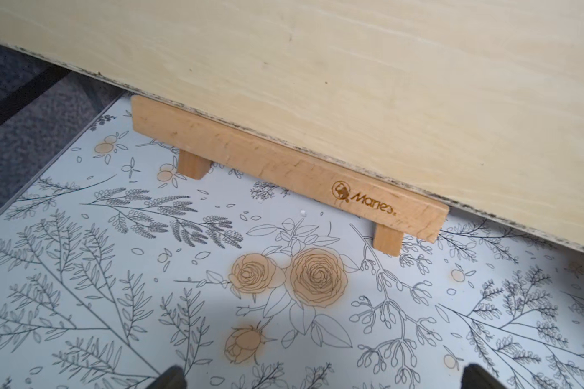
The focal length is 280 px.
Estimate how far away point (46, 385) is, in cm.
13.6
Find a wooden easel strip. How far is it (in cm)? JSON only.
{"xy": [317, 179], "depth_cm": 15.6}
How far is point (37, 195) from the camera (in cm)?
19.4
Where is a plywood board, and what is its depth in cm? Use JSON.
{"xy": [521, 92], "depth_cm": 13.1}
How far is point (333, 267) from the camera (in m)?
0.188
